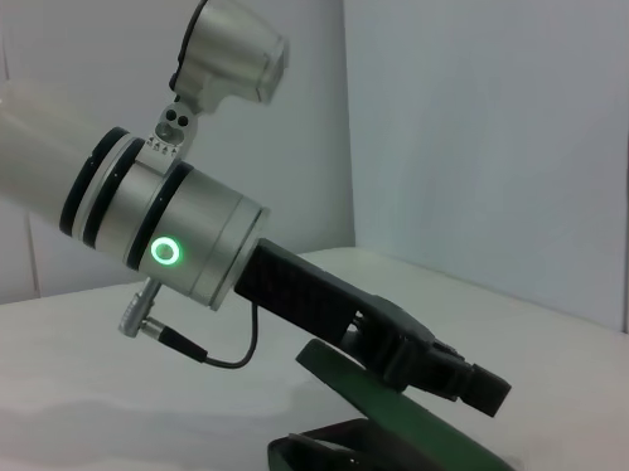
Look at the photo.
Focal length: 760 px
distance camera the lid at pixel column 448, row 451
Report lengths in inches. 13.7 inches
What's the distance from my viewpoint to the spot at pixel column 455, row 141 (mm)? 741 millimetres
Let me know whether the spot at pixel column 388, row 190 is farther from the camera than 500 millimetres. yes
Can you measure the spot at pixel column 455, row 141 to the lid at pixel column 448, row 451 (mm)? 443 millimetres
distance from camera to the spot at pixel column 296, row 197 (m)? 0.921 metres
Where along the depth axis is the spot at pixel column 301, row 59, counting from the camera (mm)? 885 millimetres
